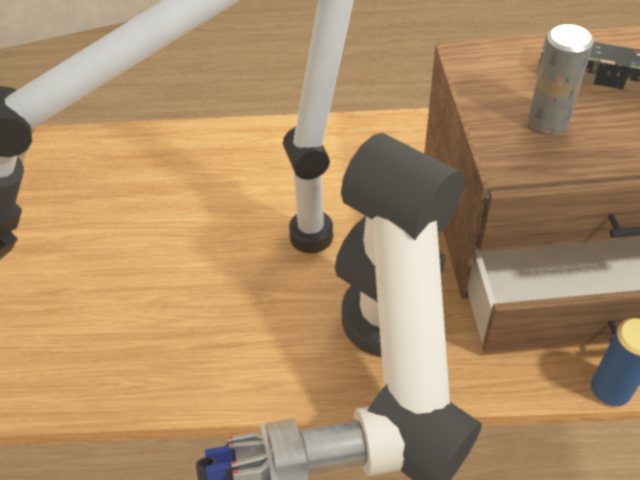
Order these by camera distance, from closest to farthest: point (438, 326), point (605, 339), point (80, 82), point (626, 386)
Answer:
point (80, 82) < point (438, 326) < point (626, 386) < point (605, 339)

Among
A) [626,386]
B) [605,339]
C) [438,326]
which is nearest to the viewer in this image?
[438,326]

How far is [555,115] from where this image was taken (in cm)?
89.5

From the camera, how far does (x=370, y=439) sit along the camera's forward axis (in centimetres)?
78.6

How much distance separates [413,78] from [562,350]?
2.103m

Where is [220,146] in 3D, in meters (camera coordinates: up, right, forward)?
(0.169, -0.180, 1.279)

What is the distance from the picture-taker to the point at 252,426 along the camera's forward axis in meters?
0.924

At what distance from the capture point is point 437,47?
1.058 meters

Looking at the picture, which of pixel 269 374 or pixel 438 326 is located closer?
pixel 438 326

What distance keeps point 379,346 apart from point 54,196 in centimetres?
63.1

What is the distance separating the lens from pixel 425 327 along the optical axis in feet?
2.615

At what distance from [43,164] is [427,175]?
30.84 inches

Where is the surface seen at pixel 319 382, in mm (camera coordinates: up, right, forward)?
(-194, -1, 961)

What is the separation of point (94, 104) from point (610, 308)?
243.9 centimetres

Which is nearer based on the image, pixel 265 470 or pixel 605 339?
pixel 265 470

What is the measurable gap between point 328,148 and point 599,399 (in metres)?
0.615

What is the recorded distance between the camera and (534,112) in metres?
0.912

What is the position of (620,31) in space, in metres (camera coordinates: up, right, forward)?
(0.315, 0.454, 1.069)

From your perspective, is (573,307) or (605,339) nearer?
(573,307)

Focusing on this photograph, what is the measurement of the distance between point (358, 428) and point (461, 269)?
12.75 inches

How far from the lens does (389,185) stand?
79.0 centimetres

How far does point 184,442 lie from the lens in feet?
6.278

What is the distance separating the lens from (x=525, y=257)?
1.078m
